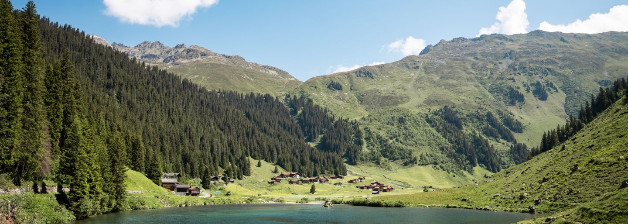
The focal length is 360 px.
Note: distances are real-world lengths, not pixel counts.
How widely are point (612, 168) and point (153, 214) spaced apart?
3545 inches

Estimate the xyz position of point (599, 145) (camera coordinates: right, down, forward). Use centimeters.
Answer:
(6334, 744, 7944)

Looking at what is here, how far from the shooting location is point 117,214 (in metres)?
72.4

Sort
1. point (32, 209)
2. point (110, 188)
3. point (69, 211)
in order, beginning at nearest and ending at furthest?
point (32, 209), point (69, 211), point (110, 188)

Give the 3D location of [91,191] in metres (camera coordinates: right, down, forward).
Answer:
(-40.52, 14.47, 65.38)

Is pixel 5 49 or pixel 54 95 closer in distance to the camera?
pixel 5 49

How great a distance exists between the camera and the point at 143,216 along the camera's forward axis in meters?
71.2

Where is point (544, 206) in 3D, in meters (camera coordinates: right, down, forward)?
(44.76, 18.26, 69.50)

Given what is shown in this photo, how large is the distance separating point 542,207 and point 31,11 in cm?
10887

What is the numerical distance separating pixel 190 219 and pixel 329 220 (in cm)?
2735

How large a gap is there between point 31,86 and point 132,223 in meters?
28.7

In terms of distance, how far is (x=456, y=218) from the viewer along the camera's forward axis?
72.1m

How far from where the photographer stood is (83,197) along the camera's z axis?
203ft

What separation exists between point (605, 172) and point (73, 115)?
348 ft

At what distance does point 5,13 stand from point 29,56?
799 centimetres

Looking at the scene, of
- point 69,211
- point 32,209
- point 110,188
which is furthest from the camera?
point 110,188

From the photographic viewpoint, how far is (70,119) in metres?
76.1

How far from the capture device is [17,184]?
53781 millimetres

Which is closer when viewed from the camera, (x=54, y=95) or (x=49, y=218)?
(x=49, y=218)

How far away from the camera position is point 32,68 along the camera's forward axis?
63562 mm

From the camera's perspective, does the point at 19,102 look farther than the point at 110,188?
No

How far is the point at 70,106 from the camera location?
3110 inches

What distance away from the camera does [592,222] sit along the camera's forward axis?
33.5m
